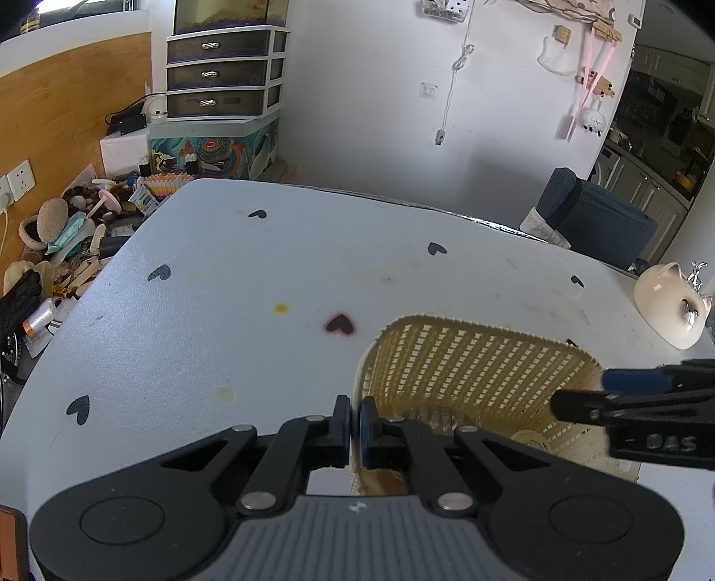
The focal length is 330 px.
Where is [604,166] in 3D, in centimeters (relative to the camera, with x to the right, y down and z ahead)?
(204.5, -131.8, 192.6)

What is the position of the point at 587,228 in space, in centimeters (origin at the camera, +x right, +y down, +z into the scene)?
(57.8, -24.5, 65.9)

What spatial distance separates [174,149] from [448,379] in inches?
37.95

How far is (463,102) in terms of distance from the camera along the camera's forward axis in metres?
0.86

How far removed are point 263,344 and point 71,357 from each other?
0.21m

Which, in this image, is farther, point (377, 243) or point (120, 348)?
point (377, 243)

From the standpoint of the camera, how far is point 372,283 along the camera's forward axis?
37.0 cm

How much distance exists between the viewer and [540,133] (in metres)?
0.87

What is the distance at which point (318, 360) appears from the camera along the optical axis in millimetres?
292

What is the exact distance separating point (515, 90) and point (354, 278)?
3.180 ft

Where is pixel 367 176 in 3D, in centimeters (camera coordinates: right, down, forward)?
(4.1, -53.6, 110.6)

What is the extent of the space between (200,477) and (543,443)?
26.2 centimetres

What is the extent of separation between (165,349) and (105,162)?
3.214 ft

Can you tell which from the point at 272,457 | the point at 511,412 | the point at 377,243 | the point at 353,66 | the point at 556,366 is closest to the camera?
the point at 272,457

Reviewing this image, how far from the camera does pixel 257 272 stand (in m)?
0.35

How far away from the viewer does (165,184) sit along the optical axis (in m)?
0.75

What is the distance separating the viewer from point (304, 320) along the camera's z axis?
0.32 meters

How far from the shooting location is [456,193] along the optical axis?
1.10 meters

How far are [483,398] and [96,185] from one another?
110.1 cm

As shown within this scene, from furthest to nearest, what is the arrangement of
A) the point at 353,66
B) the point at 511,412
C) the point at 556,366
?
the point at 353,66, the point at 511,412, the point at 556,366

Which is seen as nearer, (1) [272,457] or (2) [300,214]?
(1) [272,457]

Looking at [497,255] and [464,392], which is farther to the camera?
[497,255]

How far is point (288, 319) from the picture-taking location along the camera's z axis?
0.32m
